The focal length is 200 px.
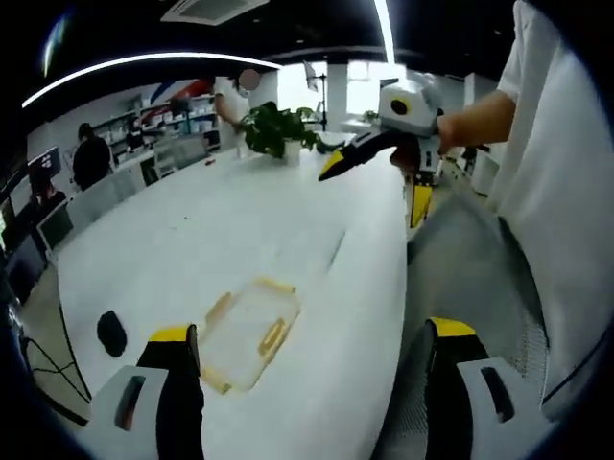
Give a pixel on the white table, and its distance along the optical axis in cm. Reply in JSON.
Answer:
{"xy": [201, 240], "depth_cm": 43.7}

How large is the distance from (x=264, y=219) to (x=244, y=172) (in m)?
0.46

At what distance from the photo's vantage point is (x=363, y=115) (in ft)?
13.95

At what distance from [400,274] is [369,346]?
0.520ft

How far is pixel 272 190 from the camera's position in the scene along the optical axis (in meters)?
0.67

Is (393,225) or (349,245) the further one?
(393,225)

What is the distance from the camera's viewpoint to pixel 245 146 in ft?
3.48

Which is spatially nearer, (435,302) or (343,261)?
(435,302)

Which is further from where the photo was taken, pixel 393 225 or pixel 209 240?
pixel 393 225

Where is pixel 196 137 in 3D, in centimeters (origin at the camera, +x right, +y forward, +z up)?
(-165.8, 235.3, 133.5)

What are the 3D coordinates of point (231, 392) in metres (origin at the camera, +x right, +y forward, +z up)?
(-0.100, 0.179, -0.201)

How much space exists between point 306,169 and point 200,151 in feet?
7.92

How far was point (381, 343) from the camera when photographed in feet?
0.79

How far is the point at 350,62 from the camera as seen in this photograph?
12.992ft

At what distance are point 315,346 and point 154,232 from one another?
1.752 feet

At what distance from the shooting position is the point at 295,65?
14.213ft

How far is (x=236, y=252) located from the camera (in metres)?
0.40

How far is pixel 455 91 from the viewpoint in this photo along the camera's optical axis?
3.16 meters

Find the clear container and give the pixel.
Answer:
[248, 328]
